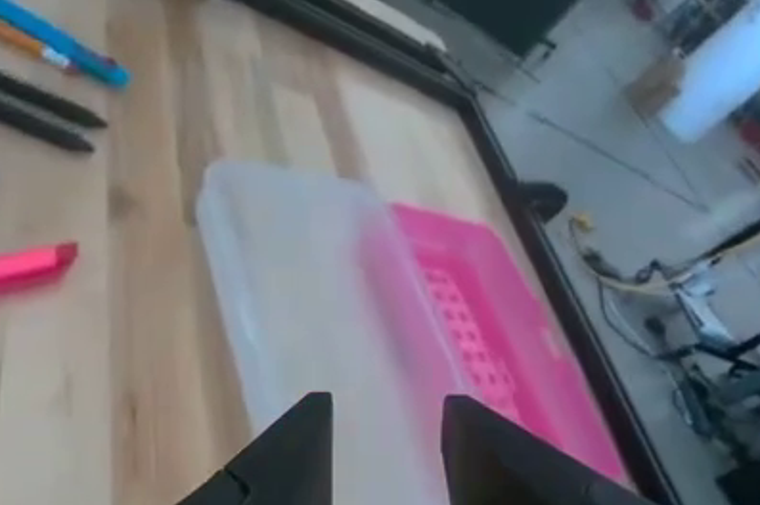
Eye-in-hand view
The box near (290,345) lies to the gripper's left.
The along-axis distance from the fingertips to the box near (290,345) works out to 21.8cm.
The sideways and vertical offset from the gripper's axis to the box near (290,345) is 3.4cm to the left and 8.3cm down.
